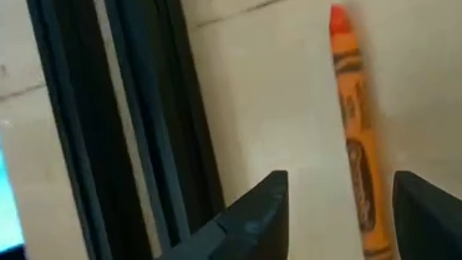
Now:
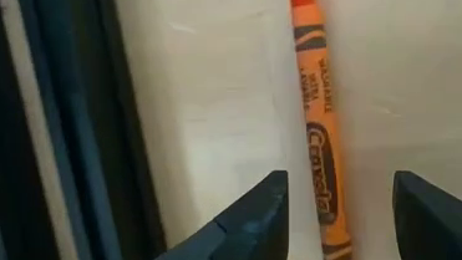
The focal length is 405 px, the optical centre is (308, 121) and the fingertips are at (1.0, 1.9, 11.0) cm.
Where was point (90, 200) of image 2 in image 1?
[170, 207]
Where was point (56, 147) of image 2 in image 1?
[144, 163]
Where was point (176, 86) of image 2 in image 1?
[237, 107]
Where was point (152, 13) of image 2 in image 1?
[217, 43]
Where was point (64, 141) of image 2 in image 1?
[149, 157]
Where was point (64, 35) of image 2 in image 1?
[147, 67]
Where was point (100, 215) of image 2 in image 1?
[178, 220]
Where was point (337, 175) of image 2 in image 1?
[375, 187]
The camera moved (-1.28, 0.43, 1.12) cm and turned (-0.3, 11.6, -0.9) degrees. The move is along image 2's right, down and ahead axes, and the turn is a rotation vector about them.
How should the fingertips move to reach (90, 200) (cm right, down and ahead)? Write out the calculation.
In image 1: (170, 207)
Lens distortion: small
With the camera's turn undone = (170, 207) rotated by (0.3, -11.6, 0.9) degrees = (69, 210)
Shift in x = 69 - 90 = -21 px
Pixels from centre = 69 - 308 = -239 px
Depth = (focal length * move right - pixels from centre * move ahead) / shift = (405 * (-1.28) - (-239) * 1.12) / (-21) = (-518.4 - (-267.68)) / (-21) = -250.72 / (-21) = 11.9 cm
Right of the camera = (x - centre x) * depth / focal length = (90 - 308) * 11.9 / 405 = -6.4 cm
Down from the camera = (y - centre y) * depth / focal length = (200 - 121) * 11.9 / 405 = 2.3 cm
From the fingertips = (right, down, depth) - fingertips = (-6.4, 2.3, 11.9) - (1.0, 1.9, 11.0) = (-7.4, 0.4, 0.9) cm
Between the fingers? no
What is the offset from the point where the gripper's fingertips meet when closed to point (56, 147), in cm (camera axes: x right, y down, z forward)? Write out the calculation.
In image 1: (144, 163)
Lens distortion: small
With the camera's turn undone = (144, 163) rotated by (0.3, -11.6, 0.9) degrees = (38, 162)
Shift in x = 38 - 56 = -18 px
Pixels from centre = 38 - 308 = -270 px
Depth = (focal length * move right - pixels from centre * move ahead) / shift = (405 * (-1.28) - (-270) * 1.12) / (-18) = (-518.4 - (-302.4)) / (-18) = -216 / (-18) = 12.0 cm
Right of the camera = (x - centre x) * depth / focal length = (56 - 308) * 12.0 / 405 = -7.5 cm
Down from the camera = (y - centre y) * depth / focal length = (147 - 121) * 12.0 / 405 = 0.8 cm
From the fingertips = (right, down, depth) - fingertips = (-7.5, 0.8, 12.0) - (1.0, 1.9, 11.0) = (-8.5, -1.1, 1.0) cm
Between the fingers? no
